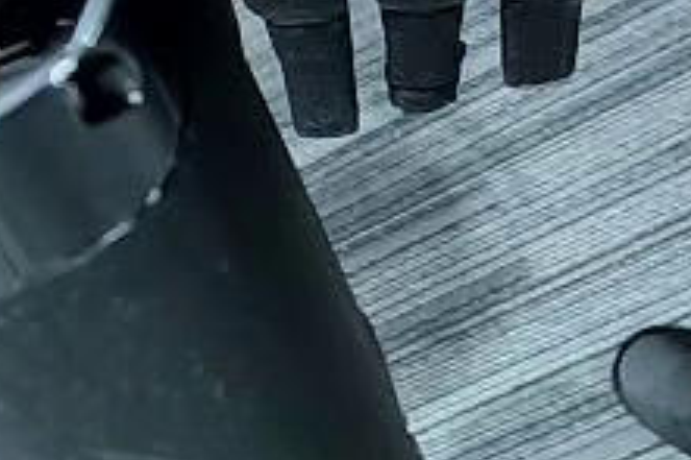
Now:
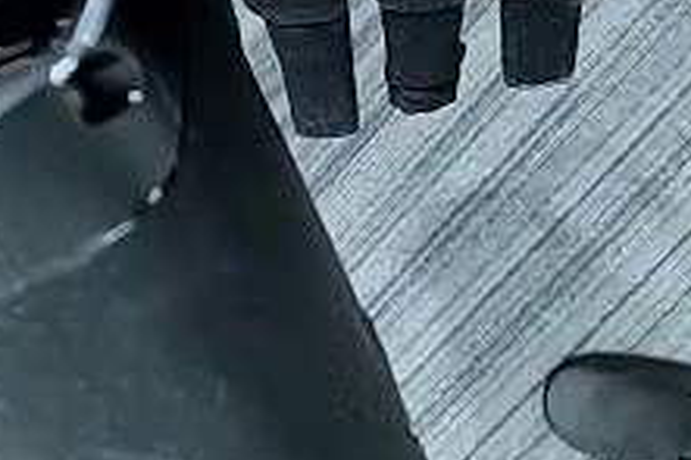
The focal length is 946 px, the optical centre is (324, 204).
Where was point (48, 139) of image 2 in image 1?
on the gripper
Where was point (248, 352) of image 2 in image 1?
on the gripper
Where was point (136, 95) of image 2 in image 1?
on the gripper
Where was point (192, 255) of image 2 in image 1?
on the gripper
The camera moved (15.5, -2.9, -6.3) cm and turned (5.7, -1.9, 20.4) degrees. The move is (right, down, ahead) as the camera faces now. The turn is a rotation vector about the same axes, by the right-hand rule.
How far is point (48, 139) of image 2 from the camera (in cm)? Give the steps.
In image 1: it moves with the camera, so can't triangulate
Depth by eye ≈ 5.8 cm
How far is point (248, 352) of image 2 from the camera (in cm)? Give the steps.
In image 1: it moves with the camera, so can't triangulate
Depth by eye ≈ 6.9 cm
